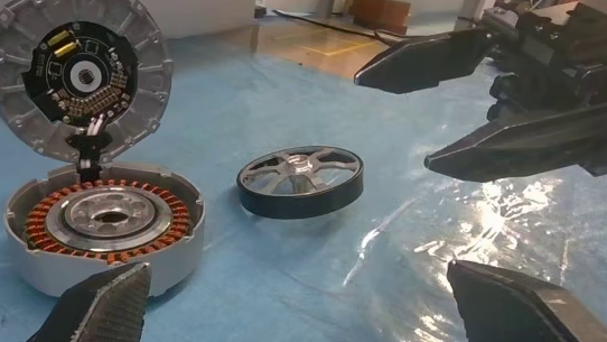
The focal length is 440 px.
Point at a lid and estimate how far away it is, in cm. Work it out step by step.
Pixel: (76, 53)
Edges: (4, 118), (152, 20)
Size in the image = √((152 − 4)² + (118 − 20)²) = 178 px
True size ≈ 8.9 cm
Distance from the camera = focal length × true size ÷ size in the image = 440 × 8.9 ÷ 178 = 22.0 cm
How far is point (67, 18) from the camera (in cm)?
20.8
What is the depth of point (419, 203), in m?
0.33
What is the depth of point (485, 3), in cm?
87.7
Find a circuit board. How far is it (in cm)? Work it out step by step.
Pixel: (82, 77)
Edges: (33, 54), (131, 98)
Size in the image = √((131 − 33)² + (98 − 54)²) = 107 px
True size ≈ 5.1 cm
Distance from the camera = focal length × true size ÷ size in the image = 440 × 5.1 ÷ 107 = 21.0 cm
